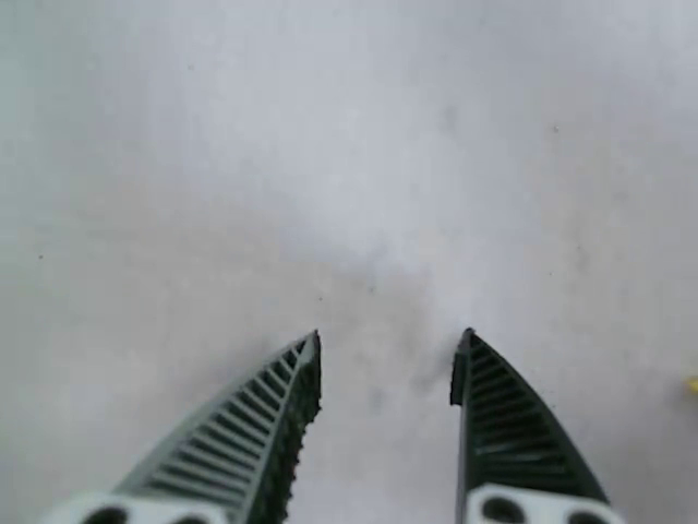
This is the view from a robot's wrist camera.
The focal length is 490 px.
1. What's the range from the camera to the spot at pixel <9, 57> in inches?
5.4in
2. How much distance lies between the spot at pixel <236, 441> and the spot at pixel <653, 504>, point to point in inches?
5.0in
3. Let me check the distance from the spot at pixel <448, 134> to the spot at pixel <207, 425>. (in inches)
3.8in
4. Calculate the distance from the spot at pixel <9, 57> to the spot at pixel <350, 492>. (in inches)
6.2in
